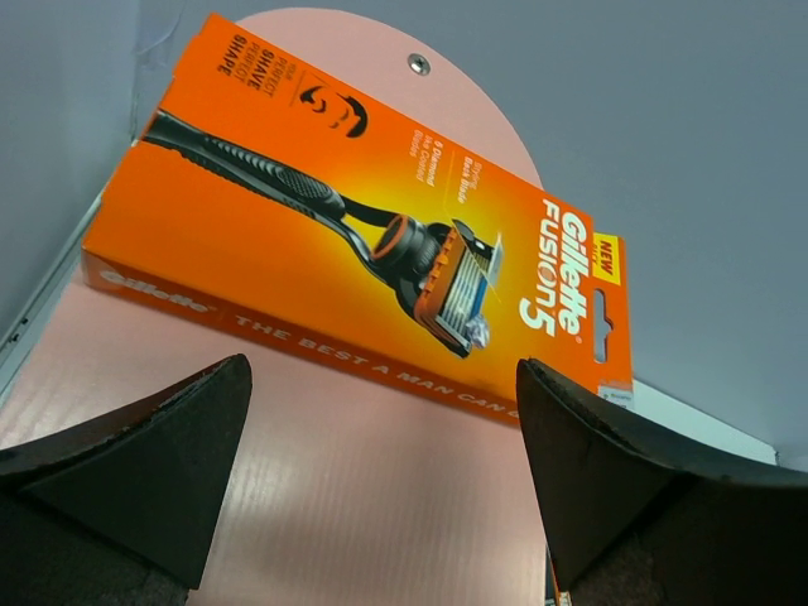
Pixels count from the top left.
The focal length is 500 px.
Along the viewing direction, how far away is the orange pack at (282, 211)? 0.146 m.
